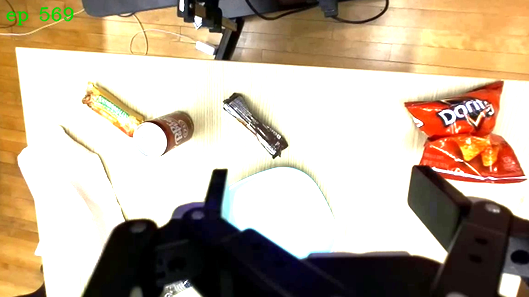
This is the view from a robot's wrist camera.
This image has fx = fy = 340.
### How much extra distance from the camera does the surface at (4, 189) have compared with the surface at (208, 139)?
1.067 meters.

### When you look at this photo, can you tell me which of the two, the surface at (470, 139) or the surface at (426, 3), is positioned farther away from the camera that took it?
The surface at (426, 3).

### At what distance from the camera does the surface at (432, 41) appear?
1.136 meters.

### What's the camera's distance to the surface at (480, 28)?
1.100 meters.

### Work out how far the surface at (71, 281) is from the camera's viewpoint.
0.736 meters.

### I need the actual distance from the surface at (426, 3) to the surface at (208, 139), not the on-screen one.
0.938 meters.

